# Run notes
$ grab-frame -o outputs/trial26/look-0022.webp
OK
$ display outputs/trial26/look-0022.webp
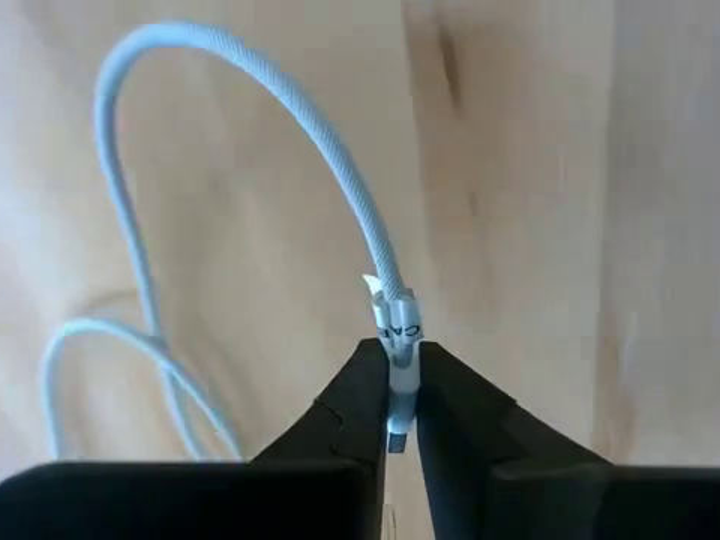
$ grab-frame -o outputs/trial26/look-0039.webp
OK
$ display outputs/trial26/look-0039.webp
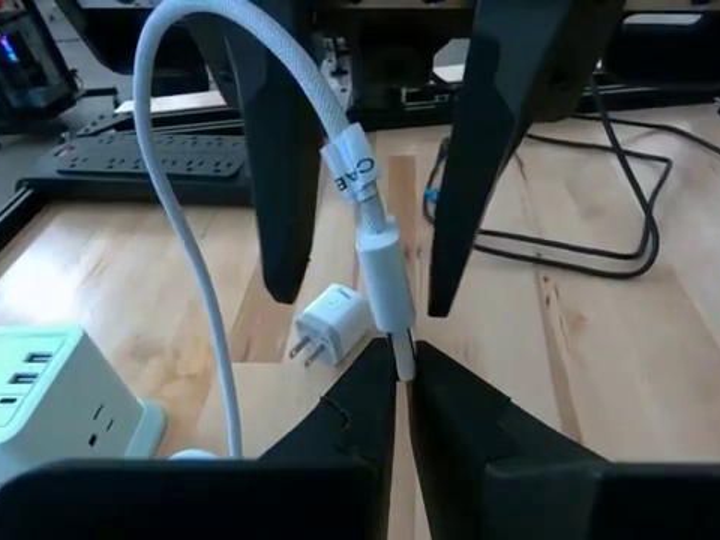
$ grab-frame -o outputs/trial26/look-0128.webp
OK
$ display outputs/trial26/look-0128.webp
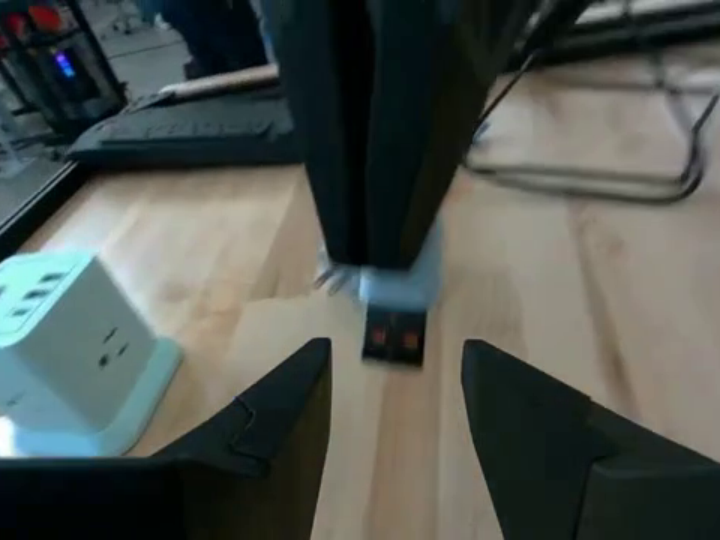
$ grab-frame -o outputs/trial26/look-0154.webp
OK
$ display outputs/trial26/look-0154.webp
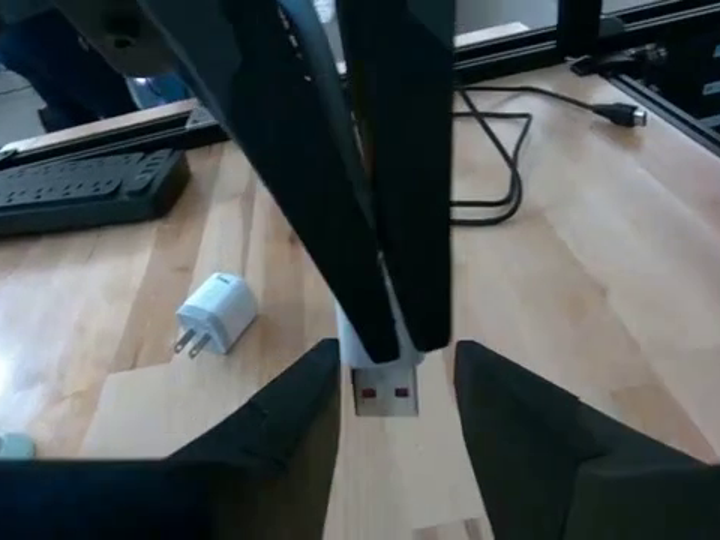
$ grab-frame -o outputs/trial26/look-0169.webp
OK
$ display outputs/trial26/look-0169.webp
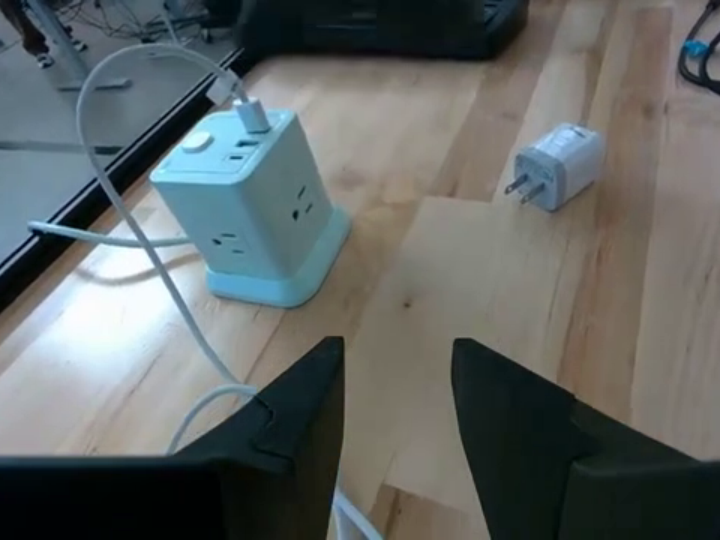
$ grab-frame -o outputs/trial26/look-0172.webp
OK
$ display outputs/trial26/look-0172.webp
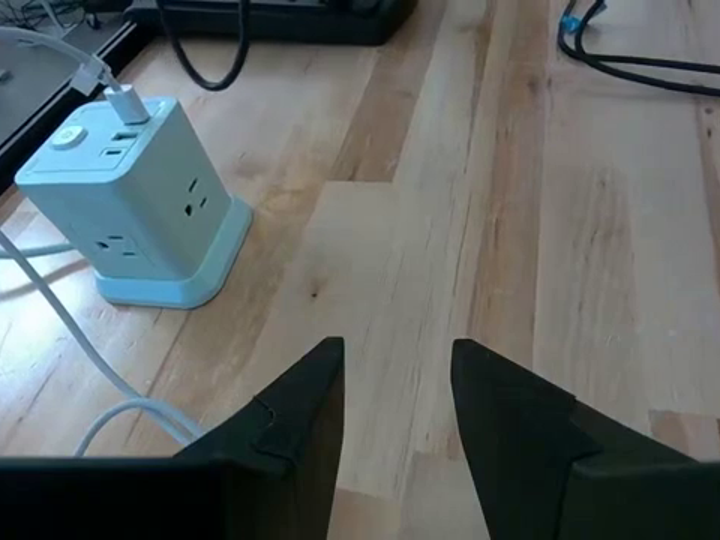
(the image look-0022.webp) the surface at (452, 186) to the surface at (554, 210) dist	1 in
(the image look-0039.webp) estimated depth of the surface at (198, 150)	20 in
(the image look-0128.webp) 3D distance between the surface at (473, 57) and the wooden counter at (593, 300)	9 in
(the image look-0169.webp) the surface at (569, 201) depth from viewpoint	11 in
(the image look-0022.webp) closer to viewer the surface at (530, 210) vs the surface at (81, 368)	the surface at (530, 210)
